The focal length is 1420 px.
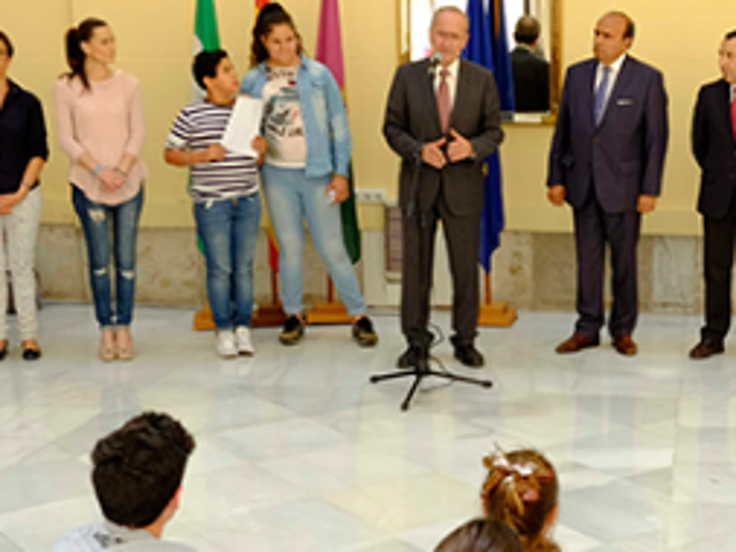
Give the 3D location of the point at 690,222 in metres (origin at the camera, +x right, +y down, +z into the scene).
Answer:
(1.81, -0.30, 7.84)

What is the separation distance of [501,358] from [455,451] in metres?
1.68

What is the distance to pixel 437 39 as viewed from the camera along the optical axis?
6.56 meters

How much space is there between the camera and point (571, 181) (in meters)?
7.14

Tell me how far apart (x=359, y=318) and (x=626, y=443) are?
90.2 inches

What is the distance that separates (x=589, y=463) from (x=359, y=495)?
88 cm

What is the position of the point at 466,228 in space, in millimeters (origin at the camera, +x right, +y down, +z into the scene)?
(476, -227, 6766)

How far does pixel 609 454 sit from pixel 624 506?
0.62 m

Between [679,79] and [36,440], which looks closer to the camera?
[36,440]

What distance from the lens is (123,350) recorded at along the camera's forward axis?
715cm

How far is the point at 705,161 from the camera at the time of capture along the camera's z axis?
271 inches

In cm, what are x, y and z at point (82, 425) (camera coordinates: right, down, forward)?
(-113, 61, 587)

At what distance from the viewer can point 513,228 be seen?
810 cm

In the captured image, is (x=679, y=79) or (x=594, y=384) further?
(x=679, y=79)

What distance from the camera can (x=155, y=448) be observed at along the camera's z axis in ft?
8.95

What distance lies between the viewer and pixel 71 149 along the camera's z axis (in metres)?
7.10

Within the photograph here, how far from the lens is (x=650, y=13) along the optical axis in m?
7.76

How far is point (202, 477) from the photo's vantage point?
5.09 metres

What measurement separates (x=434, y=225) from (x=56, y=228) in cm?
294

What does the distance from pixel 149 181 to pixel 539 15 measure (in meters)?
2.44
